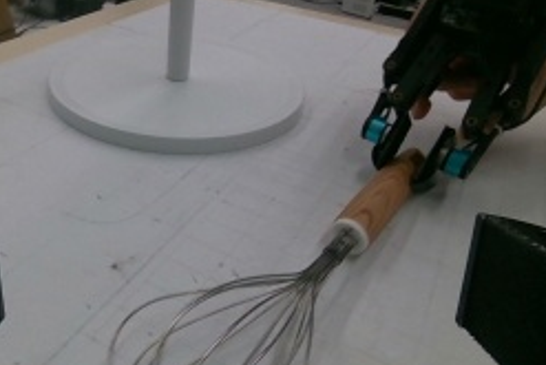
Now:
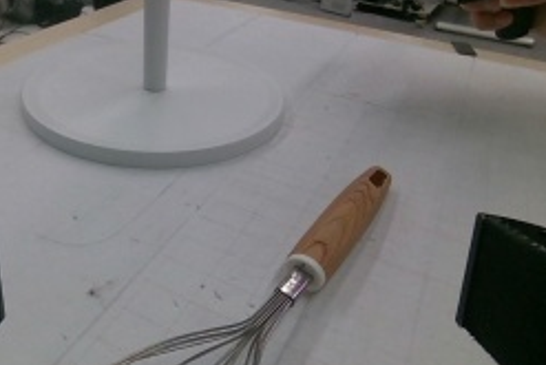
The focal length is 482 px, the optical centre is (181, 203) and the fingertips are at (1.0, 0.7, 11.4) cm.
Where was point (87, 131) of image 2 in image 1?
[111, 117]
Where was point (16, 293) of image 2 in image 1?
[42, 264]
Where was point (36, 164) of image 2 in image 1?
[62, 147]
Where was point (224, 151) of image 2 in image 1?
[245, 139]
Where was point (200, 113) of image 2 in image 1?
[221, 103]
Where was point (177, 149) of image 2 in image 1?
[199, 136]
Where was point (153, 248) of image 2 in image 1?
[174, 228]
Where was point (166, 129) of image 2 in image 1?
[189, 117]
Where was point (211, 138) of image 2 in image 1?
[232, 126]
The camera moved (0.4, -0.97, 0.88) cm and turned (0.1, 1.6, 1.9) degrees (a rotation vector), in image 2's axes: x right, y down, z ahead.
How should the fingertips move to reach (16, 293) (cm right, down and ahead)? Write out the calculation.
In image 1: (42, 264)
Lens distortion: small
Without the rotation = (42, 264) rotated by (-0.1, -1.6, -1.9) degrees = (29, 270)
Shift in y = 270 − 293 = -23 px
Pixels from centre = 270 − 203 = 67 px
Depth = (focal length × move down − pixels from centre × move ahead) ÷ shift = (482 × (-0.97) − 67 × 0.88) ÷ (-23) = (-467.54 − 58.96) ÷ (-23) = -526.5 ÷ (-23) = 22.9 cm
Right of the camera = (x − centre x) × depth ÷ focal length = (16 − 181) × 22.9 ÷ 482 = -7.8 cm
Down from the camera = (y − centre y) × depth ÷ focal length = (293 − 203) × 22.9 ÷ 482 = 4.3 cm
Offset = (right, down, depth) − fingertips = (-7.8, 4.3, 22.9) − (1.0, 0.7, 11.4) = (-8.8, 3.6, 11.5) cm
Between the fingers? no
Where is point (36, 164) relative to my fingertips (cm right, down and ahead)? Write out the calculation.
In image 1: (62, 147)
Lens distortion: small, but the parallax is too slight for a reliable depth
Estimated depth ≈ 31.4 cm
Right of the camera = (x − centre x) × depth ÷ focal length = (36 − 181) × 31.4 ÷ 482 = -9.4 cm
Down from the camera = (y − centre y) × depth ÷ focal length = (164 − 203) × 31.4 ÷ 482 = -2.5 cm
Offset = (right, down, depth) − fingertips = (-9.4, -2.5, 31.4) − (1.0, 0.7, 11.4) = (-10.4, -3.2, 20.0) cm
Between the fingers? no
